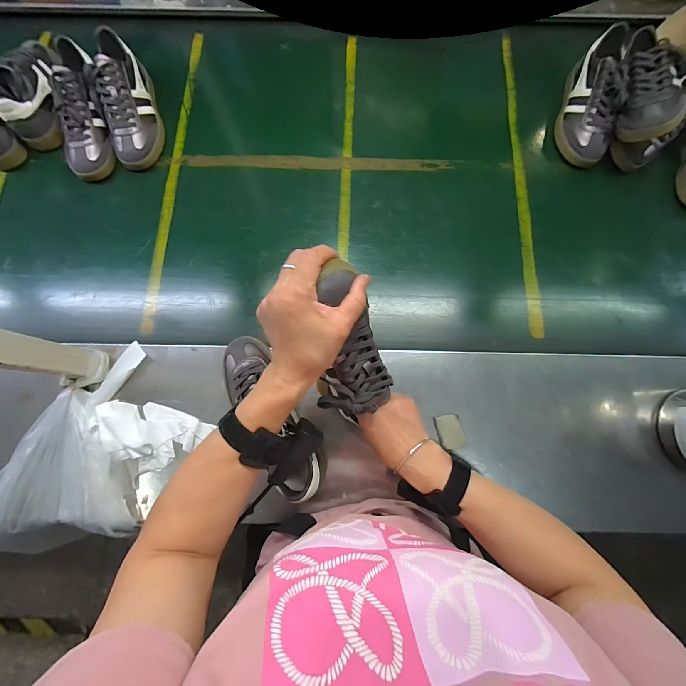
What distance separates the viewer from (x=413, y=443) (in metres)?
0.369

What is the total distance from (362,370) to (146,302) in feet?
1.474

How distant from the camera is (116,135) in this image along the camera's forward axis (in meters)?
0.592

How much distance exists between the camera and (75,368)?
449mm

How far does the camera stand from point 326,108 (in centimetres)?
79.1

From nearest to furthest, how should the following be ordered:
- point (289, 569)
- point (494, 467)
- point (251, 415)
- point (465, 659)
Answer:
1. point (465, 659)
2. point (289, 569)
3. point (251, 415)
4. point (494, 467)

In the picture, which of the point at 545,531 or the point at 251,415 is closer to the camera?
the point at 251,415

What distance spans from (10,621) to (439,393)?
1.650 meters

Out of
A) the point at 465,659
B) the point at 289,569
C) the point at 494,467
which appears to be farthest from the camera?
the point at 494,467

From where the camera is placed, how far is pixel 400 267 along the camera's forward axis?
58.4 cm

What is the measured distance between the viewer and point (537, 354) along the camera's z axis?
507 mm

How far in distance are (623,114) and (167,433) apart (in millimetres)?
976

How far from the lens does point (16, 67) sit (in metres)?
0.574

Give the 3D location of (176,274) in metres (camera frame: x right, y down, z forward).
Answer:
(-0.311, -0.128, 0.569)

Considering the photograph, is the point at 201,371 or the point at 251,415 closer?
the point at 251,415

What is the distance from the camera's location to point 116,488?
0.455 meters

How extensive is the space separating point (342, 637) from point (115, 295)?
0.624m

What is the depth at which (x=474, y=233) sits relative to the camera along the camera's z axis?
585 mm

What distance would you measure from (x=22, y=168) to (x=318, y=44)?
68.7cm

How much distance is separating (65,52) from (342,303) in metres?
0.811

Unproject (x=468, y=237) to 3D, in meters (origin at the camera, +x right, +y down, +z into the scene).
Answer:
(0.239, -0.201, 0.581)

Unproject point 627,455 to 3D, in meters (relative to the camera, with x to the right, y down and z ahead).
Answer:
(0.478, 0.188, 0.513)

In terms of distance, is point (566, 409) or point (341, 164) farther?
point (341, 164)
